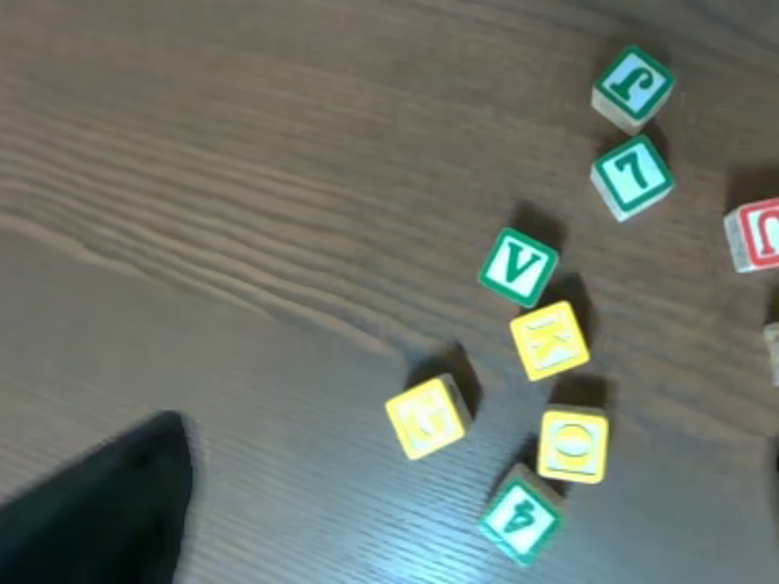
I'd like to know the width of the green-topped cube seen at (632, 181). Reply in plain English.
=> The breadth of the green-topped cube seen at (632, 181) is about 3.3cm.
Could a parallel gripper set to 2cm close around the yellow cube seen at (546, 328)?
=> no
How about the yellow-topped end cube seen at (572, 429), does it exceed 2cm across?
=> yes
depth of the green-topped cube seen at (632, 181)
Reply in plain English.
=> From the viewpoint of this photo, the green-topped cube seen at (632, 181) is 32.2cm away.
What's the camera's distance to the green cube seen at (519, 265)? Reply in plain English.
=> The green cube seen at (519, 265) sits 32.3cm from the camera.
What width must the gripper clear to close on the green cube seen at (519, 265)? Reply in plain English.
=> In reality, the green cube seen at (519, 265) is 3.0cm wide.
